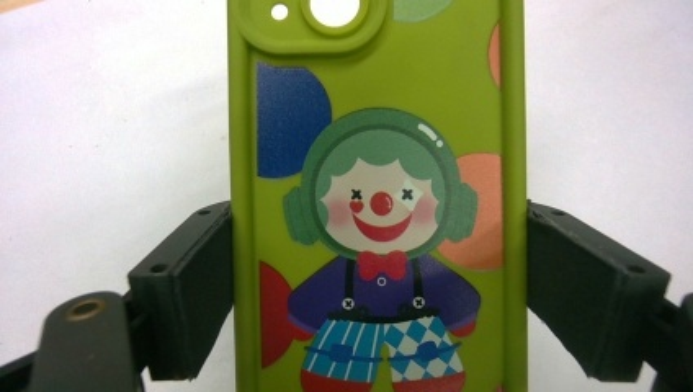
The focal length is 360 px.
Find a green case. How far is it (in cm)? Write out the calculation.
Location: (378, 198)
Edges: (232, 196), (525, 196)
Apparent span = 525 − 232 = 293 px
Actual span ≈ 6.8 cm
Depth = focal length × actual span / apparent span = 360 × 6.8 / 293 = 8.4 cm
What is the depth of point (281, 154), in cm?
8.2
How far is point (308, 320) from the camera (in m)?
0.083
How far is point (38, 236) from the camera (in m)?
0.163
